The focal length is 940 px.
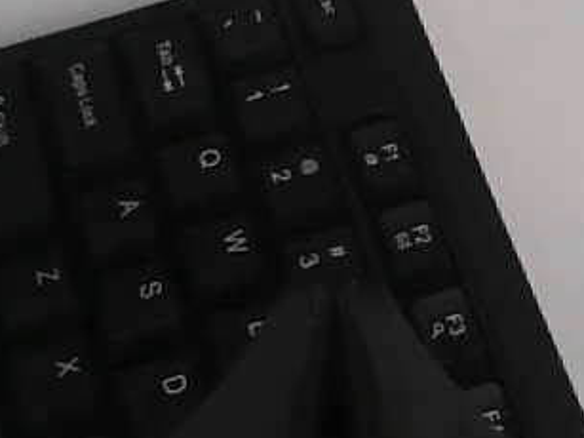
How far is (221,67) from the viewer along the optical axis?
8.16 inches

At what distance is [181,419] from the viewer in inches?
7.34

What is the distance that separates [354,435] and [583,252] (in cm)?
14.0

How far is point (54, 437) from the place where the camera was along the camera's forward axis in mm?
187

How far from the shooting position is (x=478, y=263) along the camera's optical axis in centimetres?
19.5

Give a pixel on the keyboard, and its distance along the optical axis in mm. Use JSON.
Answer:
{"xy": [92, 216], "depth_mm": 198}

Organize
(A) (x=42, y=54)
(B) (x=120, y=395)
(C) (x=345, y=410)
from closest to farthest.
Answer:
(C) (x=345, y=410) → (B) (x=120, y=395) → (A) (x=42, y=54)

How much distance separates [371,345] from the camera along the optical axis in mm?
99

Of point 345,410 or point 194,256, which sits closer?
point 345,410

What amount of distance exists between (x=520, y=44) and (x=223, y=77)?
7.6 centimetres

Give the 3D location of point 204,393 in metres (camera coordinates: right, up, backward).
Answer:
(-0.017, -0.034, -0.188)

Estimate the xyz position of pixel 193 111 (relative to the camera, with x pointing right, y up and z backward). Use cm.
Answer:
(-2.2, 2.4, -20.4)

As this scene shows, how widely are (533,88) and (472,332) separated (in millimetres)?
70

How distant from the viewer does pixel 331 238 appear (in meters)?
0.195

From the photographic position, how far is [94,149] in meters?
0.202

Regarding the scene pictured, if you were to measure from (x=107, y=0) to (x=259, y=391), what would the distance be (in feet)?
0.547

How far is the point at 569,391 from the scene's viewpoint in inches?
7.39

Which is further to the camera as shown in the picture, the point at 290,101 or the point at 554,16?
the point at 554,16
